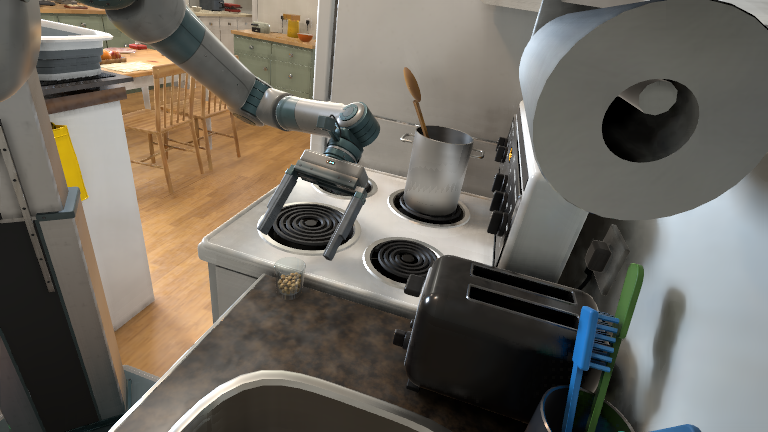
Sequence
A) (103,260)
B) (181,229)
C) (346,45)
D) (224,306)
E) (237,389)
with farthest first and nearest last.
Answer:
(181,229)
(103,260)
(346,45)
(224,306)
(237,389)

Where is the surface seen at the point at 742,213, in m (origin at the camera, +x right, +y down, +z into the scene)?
(0.326, -0.002, 0.355)

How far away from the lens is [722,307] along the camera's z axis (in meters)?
0.349

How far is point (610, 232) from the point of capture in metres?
0.619

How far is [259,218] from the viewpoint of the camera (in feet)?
3.033

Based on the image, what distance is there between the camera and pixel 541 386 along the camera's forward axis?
1.637 feet

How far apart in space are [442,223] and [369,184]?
0.862ft

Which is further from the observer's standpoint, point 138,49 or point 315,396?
point 138,49

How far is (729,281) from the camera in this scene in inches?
13.75

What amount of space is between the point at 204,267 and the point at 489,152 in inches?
66.13

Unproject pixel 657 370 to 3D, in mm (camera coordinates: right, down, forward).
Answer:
(293, 166, 419)

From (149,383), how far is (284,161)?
2.591 m

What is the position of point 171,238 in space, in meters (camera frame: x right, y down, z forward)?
(-1.263, 0.134, 2.325)

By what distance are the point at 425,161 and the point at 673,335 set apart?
25.97 inches

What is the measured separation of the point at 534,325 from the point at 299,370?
1.124 feet

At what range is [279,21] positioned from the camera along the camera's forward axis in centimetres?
459.2

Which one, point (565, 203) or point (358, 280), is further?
point (358, 280)

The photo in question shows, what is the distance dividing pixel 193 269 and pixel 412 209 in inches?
61.25

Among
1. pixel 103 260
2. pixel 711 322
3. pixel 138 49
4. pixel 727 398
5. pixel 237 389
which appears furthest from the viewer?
pixel 138 49

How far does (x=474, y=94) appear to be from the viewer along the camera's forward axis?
1.130 meters

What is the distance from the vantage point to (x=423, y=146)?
972 mm

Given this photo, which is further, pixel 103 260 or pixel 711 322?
pixel 103 260

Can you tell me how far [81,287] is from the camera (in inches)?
34.84
